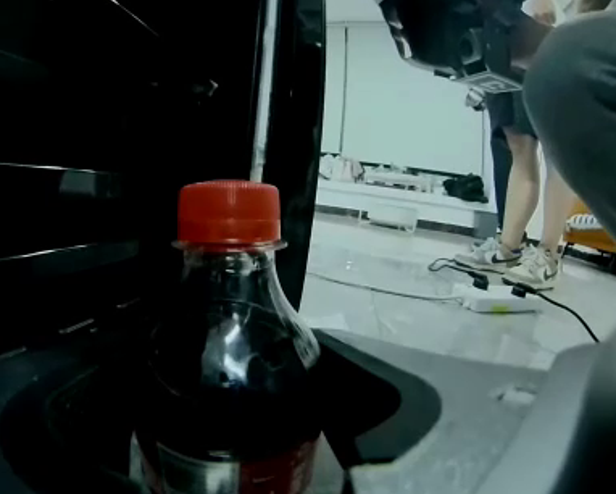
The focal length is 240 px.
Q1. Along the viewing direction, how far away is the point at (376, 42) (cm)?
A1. roughly 265.5 cm

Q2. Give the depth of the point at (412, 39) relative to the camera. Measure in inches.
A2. roughly 6.7 in

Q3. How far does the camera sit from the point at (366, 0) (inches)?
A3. roughly 92.7 in

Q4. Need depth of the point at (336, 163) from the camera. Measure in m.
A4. roughly 2.627 m

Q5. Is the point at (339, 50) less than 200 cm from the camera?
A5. no

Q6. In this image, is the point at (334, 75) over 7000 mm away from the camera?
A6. no

